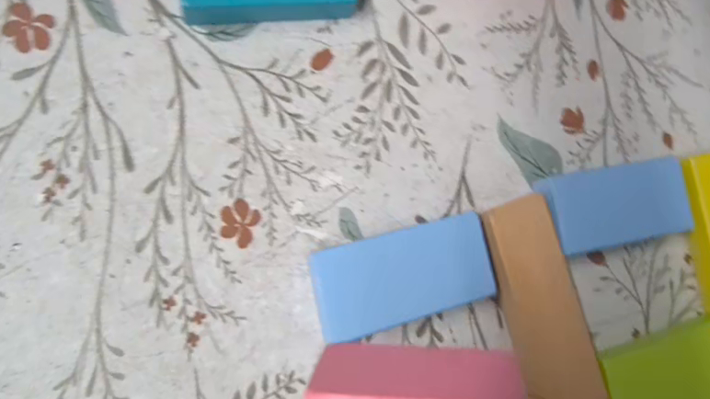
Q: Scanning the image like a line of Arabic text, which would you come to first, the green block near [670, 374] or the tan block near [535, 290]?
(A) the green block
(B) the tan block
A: A
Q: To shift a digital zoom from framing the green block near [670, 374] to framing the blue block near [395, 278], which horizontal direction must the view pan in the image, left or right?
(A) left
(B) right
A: A
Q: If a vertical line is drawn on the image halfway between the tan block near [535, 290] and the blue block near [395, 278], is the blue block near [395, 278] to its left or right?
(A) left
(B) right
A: A
